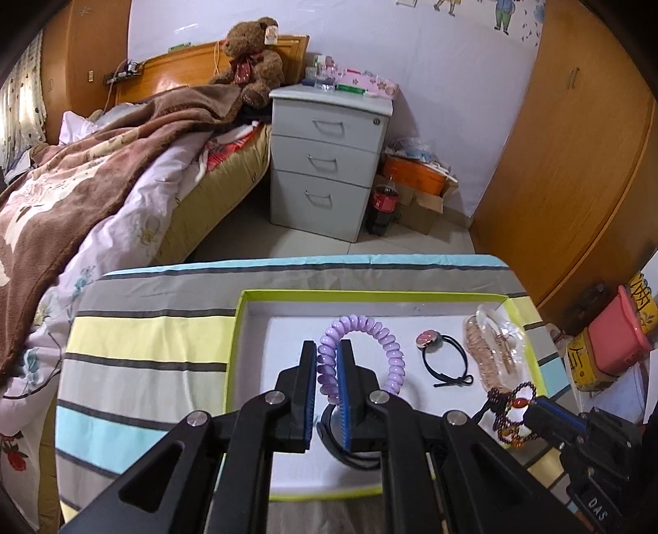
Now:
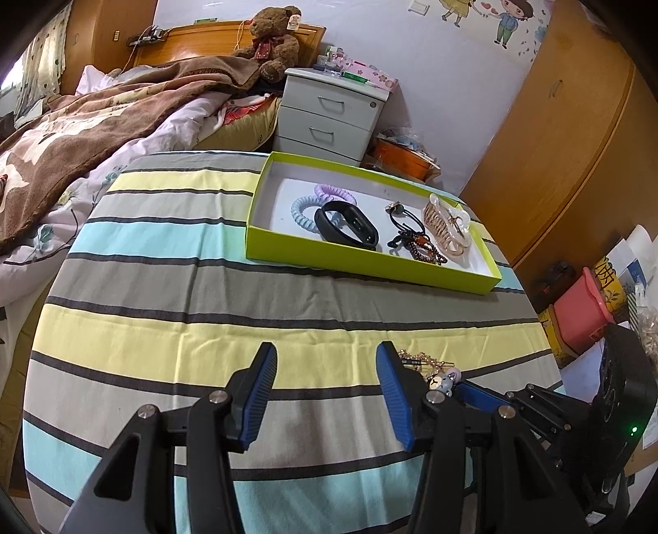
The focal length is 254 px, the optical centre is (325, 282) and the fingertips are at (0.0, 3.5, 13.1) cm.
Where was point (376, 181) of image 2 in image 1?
[403, 301]
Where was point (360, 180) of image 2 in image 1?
[381, 304]
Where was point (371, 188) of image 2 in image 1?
[397, 309]
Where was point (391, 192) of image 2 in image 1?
[423, 307]
